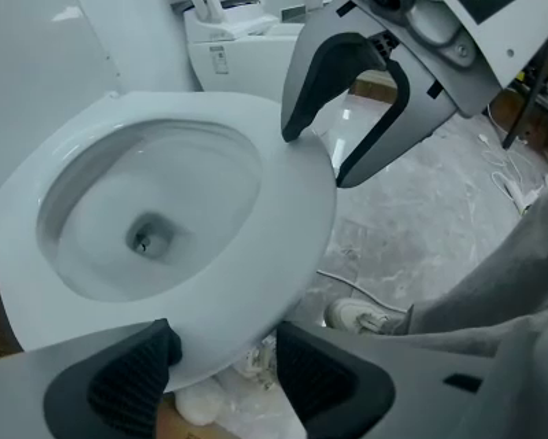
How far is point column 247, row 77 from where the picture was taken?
63cm
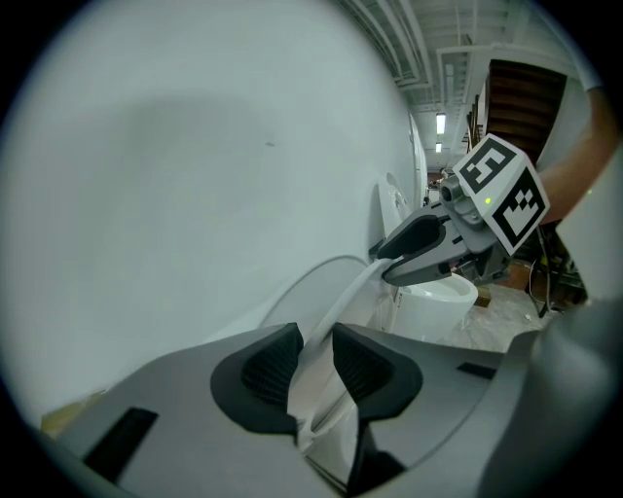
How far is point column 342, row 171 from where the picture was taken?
55cm
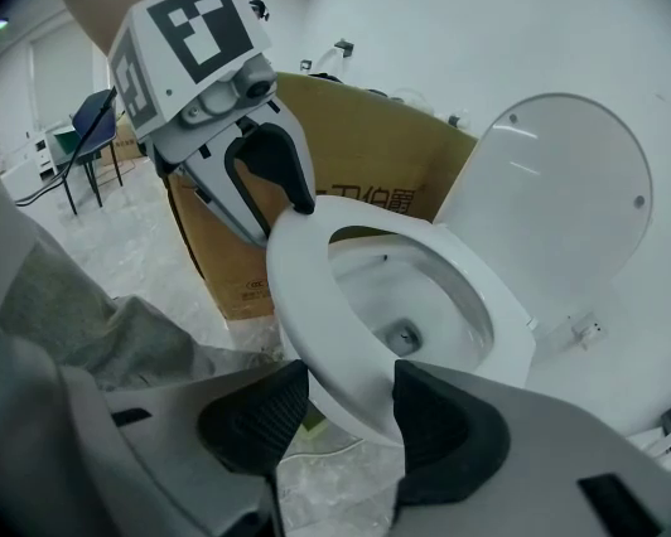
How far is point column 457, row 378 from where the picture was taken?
6cm
